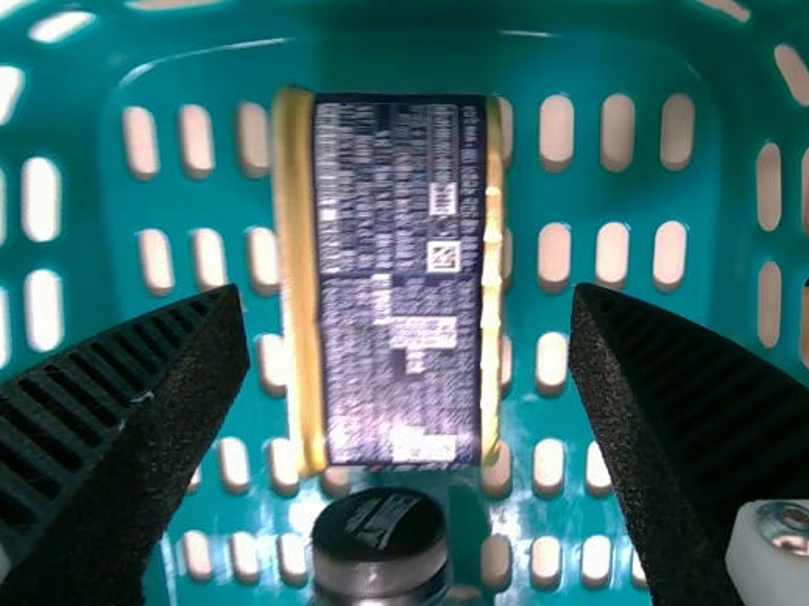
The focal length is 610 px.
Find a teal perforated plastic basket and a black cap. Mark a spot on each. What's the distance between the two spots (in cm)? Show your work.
Teal perforated plastic basket: at (692, 139), depth ≈ 18.0 cm
Black cap: at (378, 538), depth ≈ 16.7 cm
Difference in the image plane ≈ 14.6 cm
Depth difference = 18.0 − 16.7 = 1.3 cm
Straight-line distance = √(difference in the image plane² + depth difference²) = √(14.6² + 1.3²) = 14.7 cm
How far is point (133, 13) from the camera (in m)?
0.15
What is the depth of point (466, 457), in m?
0.15
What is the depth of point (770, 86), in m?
0.15
